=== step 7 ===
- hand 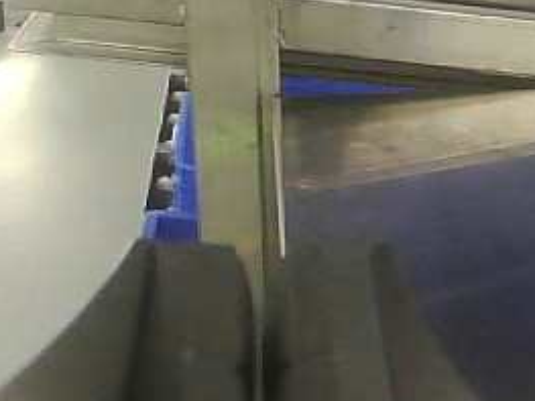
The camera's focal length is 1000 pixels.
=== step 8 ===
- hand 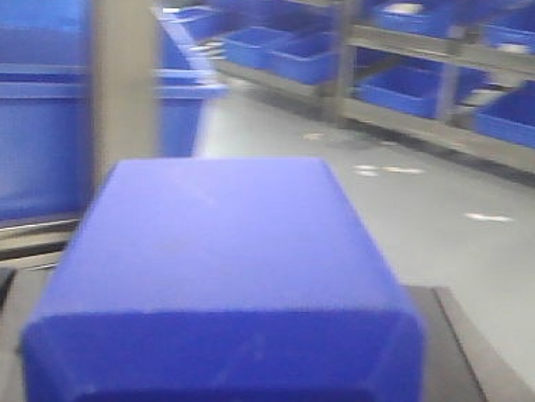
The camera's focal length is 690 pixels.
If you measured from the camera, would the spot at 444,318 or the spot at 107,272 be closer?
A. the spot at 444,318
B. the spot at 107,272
B
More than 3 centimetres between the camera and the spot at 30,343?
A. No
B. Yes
B
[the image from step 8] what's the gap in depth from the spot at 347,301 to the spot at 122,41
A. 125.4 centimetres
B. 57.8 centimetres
B
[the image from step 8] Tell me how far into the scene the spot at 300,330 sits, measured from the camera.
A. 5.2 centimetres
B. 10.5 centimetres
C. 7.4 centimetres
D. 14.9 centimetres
C
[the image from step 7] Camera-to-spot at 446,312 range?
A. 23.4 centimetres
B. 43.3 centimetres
B
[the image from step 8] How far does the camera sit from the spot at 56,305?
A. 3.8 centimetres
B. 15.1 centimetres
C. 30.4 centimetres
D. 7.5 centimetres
D
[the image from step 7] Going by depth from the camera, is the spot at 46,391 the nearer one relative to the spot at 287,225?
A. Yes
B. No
A
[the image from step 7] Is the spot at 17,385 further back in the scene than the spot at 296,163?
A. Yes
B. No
B
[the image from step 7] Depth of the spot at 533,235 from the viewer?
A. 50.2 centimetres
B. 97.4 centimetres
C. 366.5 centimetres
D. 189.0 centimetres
A
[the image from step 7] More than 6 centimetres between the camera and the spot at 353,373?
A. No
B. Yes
B
